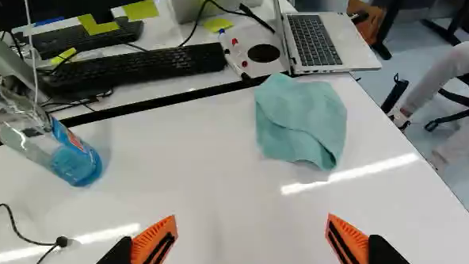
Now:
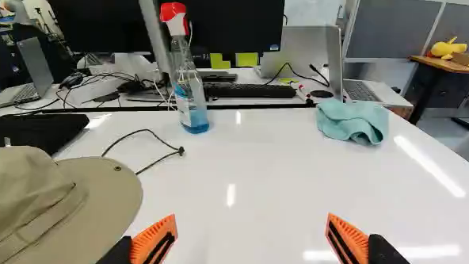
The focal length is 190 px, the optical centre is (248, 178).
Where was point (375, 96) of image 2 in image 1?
[335, 48]
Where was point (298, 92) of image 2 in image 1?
[230, 56]
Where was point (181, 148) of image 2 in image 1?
[60, 239]
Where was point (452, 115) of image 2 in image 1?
[424, 16]
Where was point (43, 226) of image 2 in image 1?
out of view
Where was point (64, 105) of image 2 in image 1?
out of view
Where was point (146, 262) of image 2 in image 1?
on the gripper
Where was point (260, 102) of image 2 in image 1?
[176, 89]
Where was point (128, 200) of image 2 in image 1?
out of view
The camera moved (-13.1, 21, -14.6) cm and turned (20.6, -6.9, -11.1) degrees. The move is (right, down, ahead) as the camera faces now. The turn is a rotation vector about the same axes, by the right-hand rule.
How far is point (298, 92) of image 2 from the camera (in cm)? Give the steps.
Match in image 1: (230, 56)
Lens distortion: small
Corrected for the turn = (230, 56) rotated by (-20.6, 6.9, 11.1) degrees = (268, 138)
Disparity in y = 138 - 92 = 46 px
Pixels from centre = 138 - 178 = -40 px
Depth = (focal length · move down - pixels from centre · move ahead) / disparity = (190 · 21 - (-40) · (-14.6)) / 46 = (3990 - 584) / 46 = 3406 / 46 = 74.0 cm
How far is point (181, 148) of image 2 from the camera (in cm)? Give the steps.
Match in image 1: (60, 239)
Lens distortion: too large to triangulate
Depth ≈ 42.0 cm
